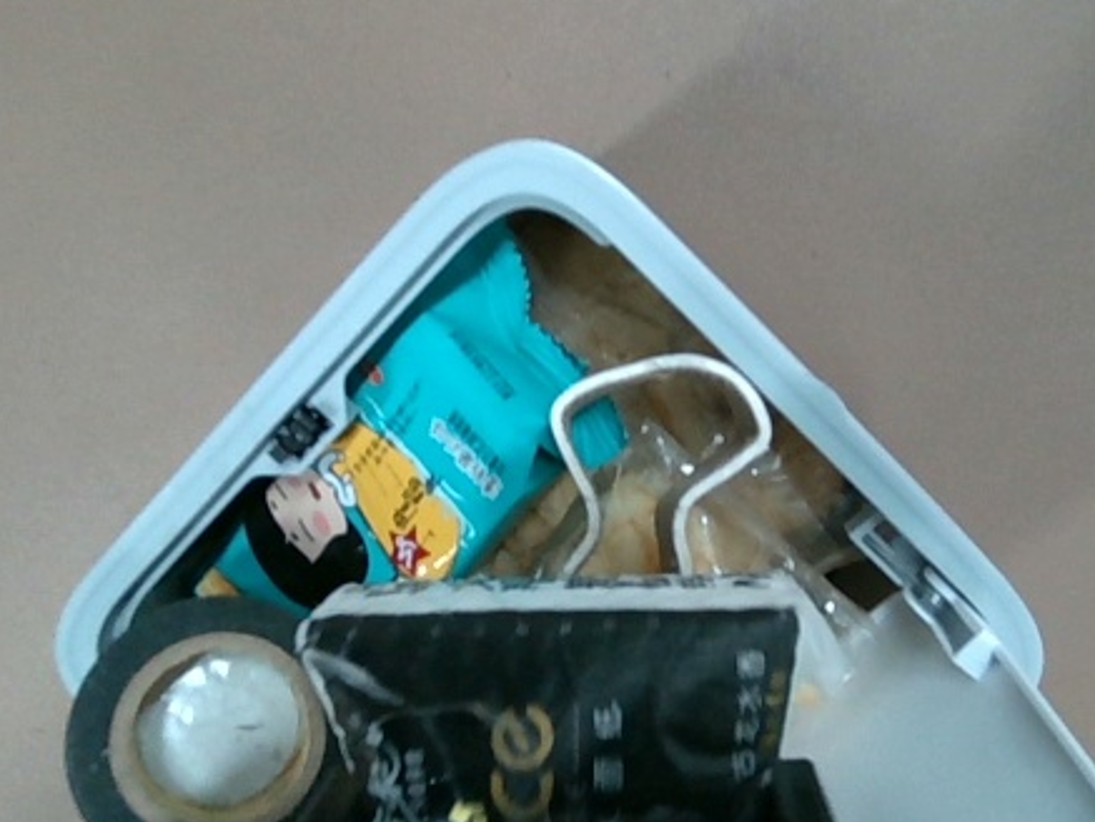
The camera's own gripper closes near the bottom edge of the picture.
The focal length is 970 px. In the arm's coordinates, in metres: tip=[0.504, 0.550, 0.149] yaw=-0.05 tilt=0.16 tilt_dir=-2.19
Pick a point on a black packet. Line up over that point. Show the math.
Black packet: pixel (562, 780)
Going straight down, the gripper lands at: (576, 800)
Gap right in the image ~ 0.003 m
Gap up in the image ~ 0.022 m
Image right, in the arm's axes = (cos(yaw), sin(yaw)) = (cos(-0.05), sin(-0.05)) = (0.999, -0.050)
Image up, in the arm's axes = (-sin(yaw), cos(yaw)) = (0.050, 0.999)
Move = gap right * image right + gap up * image up = 0.003 * (0.999, -0.050) + 0.022 * (0.050, 0.999) = (0.004, 0.022) m
New position = tip + move = (0.504, 0.550) + (0.004, 0.022) = (0.508, 0.572) m
Length of the move = sqrt(0.004**2 + 0.022**2) = 0.022 m
Lined up before the move (within 0.02 m)? 0.022 >= 0.02, so no
